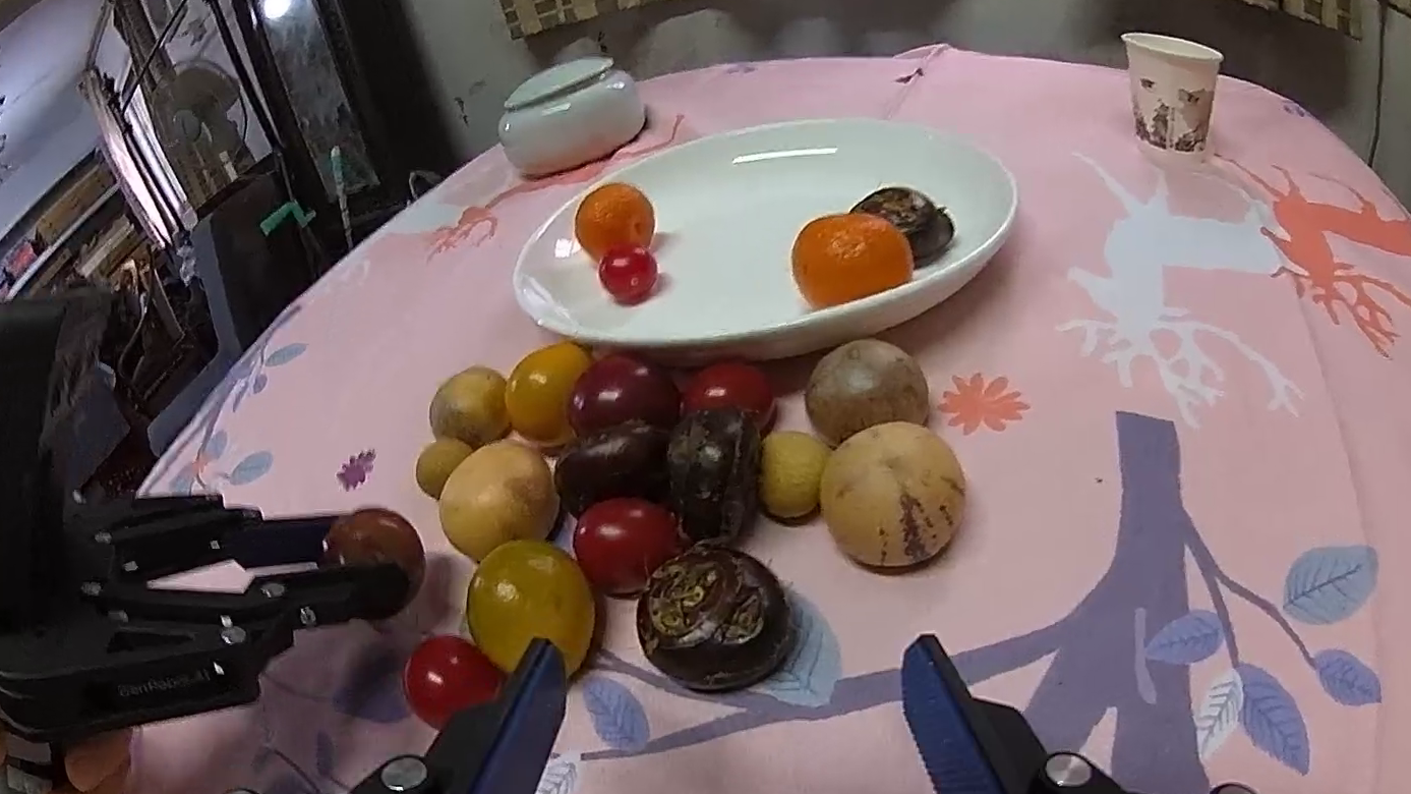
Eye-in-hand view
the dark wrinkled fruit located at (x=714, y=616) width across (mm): 40
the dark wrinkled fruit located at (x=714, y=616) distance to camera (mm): 157
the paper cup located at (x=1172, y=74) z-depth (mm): 255
